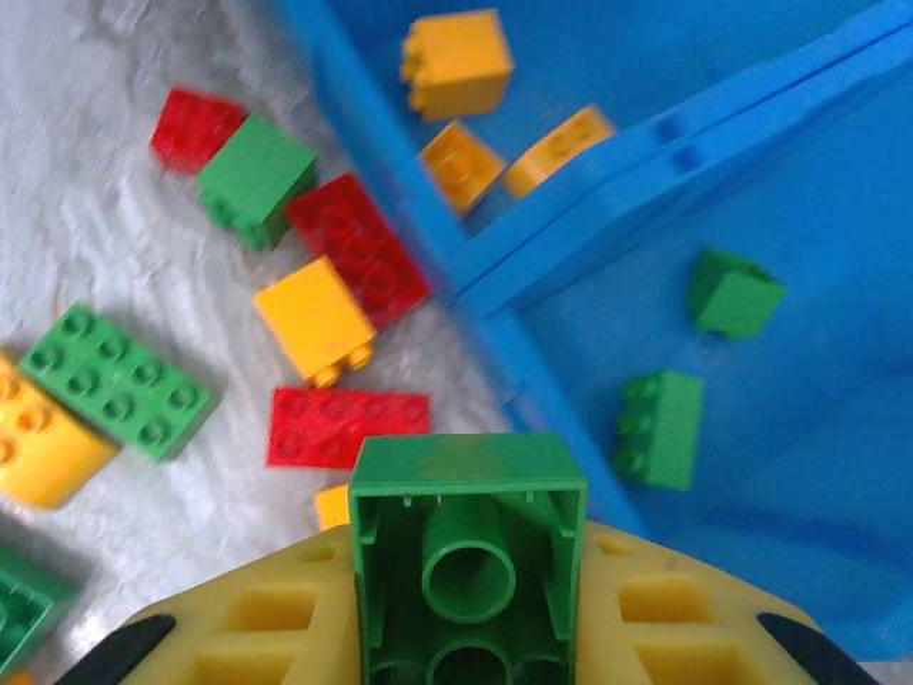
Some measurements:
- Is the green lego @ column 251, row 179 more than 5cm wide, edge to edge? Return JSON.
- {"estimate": false}
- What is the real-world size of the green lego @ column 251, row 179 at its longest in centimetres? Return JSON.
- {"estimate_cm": 4.7}
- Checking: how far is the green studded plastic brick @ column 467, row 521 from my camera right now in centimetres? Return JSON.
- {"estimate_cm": 7.9}
